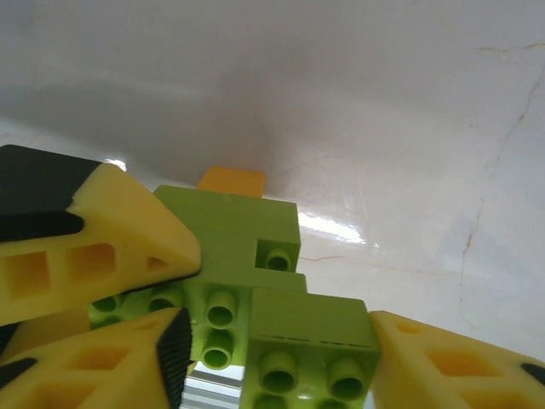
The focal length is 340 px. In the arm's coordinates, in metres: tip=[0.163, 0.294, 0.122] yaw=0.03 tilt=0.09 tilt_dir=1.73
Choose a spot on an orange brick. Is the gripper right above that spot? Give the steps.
Orange brick: at (230, 181)
Where the gripper would land: (275, 324)
Offset right in the picture ≈ -0.025 m
Offset up in the picture ≈ 0.014 m
Picture right, in the arm's axes = (cos(yaw), sin(yaw)) = (cos(0.03), sin(0.03)) = (1.000, 0.030)
Picture up, in the arm's axes = (-sin(yaw), cos(yaw)) = (-0.030, 1.000)
Move = offset right * picture right + offset up * picture up = -0.025 * (1.000, 0.030) + 0.014 * (-0.030, 1.000) = (-0.025, 0.013) m
Goal = tip + move = (0.163, 0.294) + (-0.025, 0.013) = (0.138, 0.307) m
Length of the move = sqrt((-0.025)^2 + 0.013^2) = 0.028 m
Lined up (within 0.02 m)? 0.028 >= 0.02, so no
